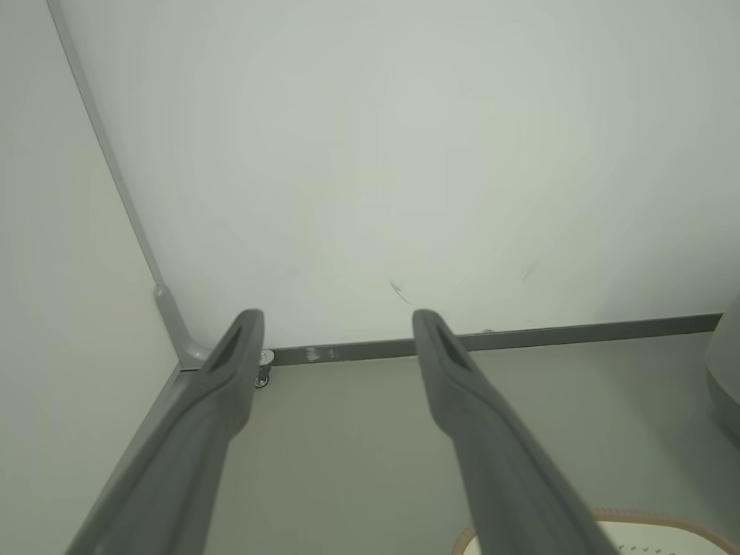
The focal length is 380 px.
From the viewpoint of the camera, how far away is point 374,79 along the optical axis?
1.903 ft

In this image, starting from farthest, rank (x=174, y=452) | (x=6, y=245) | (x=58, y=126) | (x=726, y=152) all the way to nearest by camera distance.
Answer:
(x=726, y=152)
(x=58, y=126)
(x=6, y=245)
(x=174, y=452)

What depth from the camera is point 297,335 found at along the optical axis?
32.23 inches

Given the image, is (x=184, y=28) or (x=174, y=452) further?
(x=184, y=28)

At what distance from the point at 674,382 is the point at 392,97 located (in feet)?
2.42

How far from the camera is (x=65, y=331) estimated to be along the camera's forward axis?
1.623 feet

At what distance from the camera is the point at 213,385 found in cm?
7.7

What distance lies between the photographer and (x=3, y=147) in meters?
0.41

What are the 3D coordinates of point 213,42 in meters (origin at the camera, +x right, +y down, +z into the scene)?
(-0.238, -0.360, 0.544)

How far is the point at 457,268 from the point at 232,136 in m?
0.48

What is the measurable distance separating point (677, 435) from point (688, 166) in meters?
0.46

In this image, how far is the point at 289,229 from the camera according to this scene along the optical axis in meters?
0.70

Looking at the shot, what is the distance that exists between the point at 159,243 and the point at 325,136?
0.38 meters

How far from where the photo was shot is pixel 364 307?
2.591 feet

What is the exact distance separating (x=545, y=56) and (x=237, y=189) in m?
0.54

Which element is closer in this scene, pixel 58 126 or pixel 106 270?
pixel 58 126

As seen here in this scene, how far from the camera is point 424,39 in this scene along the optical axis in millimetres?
556

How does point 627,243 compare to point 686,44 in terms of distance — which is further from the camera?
point 627,243

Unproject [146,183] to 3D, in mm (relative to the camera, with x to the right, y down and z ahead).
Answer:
(-402, -169, 643)

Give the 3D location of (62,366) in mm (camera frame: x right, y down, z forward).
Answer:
(-423, 124, 487)

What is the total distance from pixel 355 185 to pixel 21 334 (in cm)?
52.4

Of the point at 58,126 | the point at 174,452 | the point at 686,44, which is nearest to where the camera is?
the point at 174,452

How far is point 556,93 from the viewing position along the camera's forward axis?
60.0 centimetres
